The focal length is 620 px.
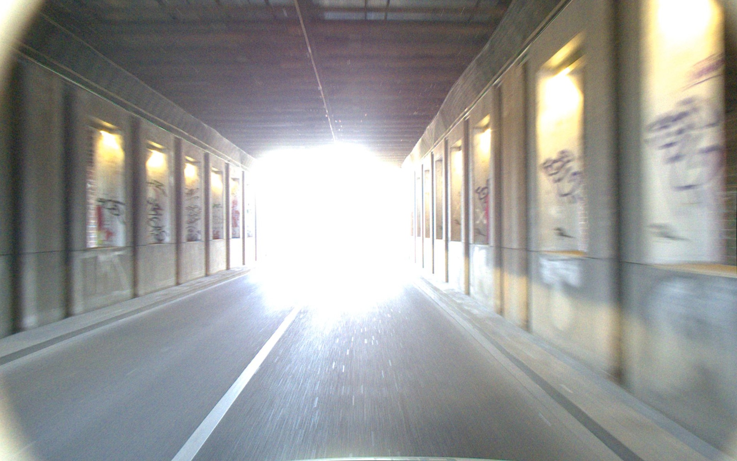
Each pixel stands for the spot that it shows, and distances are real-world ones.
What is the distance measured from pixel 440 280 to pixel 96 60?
34.7ft

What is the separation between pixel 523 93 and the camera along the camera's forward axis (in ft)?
30.5

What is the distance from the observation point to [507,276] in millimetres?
10130

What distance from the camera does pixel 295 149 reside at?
25454 millimetres

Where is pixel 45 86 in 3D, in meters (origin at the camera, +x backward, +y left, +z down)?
(-9.42, 5.00, -2.03)

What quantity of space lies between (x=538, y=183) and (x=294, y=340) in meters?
3.88

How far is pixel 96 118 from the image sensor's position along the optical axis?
11.6 meters

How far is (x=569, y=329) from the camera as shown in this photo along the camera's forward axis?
280 inches

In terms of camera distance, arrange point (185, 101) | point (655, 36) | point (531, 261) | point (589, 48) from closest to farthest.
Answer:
point (655, 36) → point (589, 48) → point (531, 261) → point (185, 101)

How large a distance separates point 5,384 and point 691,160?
679 cm

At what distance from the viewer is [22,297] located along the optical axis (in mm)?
8828

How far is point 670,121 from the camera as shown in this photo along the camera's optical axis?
516 centimetres

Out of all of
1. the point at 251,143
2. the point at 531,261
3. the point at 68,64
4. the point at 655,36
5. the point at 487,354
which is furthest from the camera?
the point at 251,143

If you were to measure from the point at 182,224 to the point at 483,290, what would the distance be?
8.97 meters

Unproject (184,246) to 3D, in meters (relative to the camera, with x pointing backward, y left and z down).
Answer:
(-16.98, 5.22, 0.50)

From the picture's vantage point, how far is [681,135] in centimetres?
515

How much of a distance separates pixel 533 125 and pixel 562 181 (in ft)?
2.70

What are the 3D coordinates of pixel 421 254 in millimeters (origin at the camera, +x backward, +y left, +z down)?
(-24029, -1821, 1038)

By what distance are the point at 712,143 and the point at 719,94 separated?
1.29 feet

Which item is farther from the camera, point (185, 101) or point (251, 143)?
point (251, 143)

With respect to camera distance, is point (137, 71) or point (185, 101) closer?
point (137, 71)

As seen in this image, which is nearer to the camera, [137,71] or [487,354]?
[487,354]

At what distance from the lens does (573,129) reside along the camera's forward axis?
326 inches
